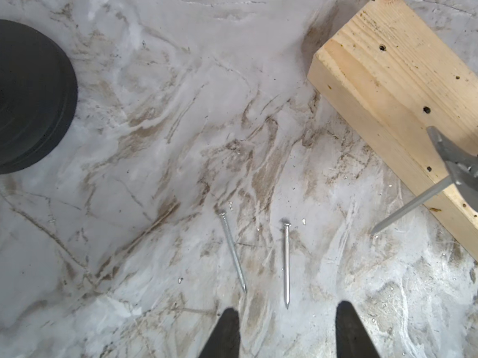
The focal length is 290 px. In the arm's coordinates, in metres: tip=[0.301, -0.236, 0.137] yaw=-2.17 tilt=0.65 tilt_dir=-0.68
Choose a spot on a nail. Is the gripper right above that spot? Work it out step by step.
Nail: at (410, 206)
Where the gripper would land: (267, 262)
Error right in the picture ~ 0.099 m
Error up in the picture ~ 0.039 m
Picture right, in the arm's axes = (cos(yaw), sin(yaw)) = (cos(-2.17), sin(-2.17)) = (-0.564, -0.826)
Picture up, in the arm's axes = (-sin(yaw), cos(yaw)) = (0.826, -0.564)
Move = error right * picture right + error up * picture up = 0.099 * (-0.564, -0.826) + 0.039 * (0.826, -0.564) = (-0.024, -0.104) m
Target = tip + move = (0.301, -0.236) + (-0.024, -0.104) = (0.277, -0.340) m
Length of the move = sqrt((-0.024)**2 + (-0.104)**2) = 0.107 m
Lined up (within 0.02 m)? 0.107 >= 0.02, so no
